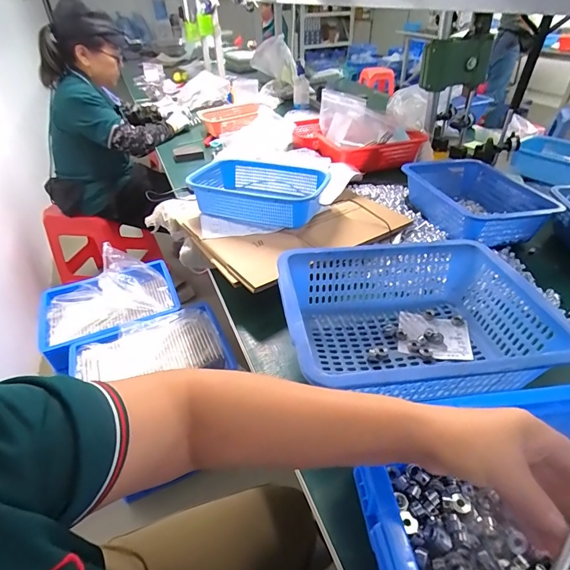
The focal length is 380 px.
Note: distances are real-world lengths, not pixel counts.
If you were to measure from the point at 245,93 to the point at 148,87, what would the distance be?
1.910ft

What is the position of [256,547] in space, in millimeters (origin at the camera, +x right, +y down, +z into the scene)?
(-38, 354, 507)

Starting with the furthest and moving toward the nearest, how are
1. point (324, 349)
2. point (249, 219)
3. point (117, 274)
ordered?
point (117, 274), point (249, 219), point (324, 349)

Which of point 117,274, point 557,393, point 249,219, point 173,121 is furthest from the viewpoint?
point 173,121

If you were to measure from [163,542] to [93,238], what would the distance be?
156.8 cm

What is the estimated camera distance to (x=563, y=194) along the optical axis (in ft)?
2.715

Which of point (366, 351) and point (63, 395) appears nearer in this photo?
point (63, 395)

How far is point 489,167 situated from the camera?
986 mm

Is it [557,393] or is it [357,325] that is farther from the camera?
[357,325]

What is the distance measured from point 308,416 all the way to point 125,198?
1463 millimetres

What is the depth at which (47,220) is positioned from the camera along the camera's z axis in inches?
65.88

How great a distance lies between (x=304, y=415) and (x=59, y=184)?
66.70 inches

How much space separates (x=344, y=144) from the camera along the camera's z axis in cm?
115.7

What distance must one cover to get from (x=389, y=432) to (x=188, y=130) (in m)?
1.496

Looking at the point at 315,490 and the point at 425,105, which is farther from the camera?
the point at 425,105

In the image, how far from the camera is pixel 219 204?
2.628 ft

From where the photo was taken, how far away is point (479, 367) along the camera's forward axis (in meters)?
0.422

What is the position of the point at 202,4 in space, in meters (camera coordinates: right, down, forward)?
(-0.322, -1.095, 1.467)

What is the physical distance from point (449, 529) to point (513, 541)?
0.058 metres

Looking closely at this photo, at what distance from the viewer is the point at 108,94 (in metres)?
1.598

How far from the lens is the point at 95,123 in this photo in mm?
1341

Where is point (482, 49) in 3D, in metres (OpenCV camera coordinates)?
(0.550, -0.656, 1.047)

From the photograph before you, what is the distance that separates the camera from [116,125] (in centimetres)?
134.0
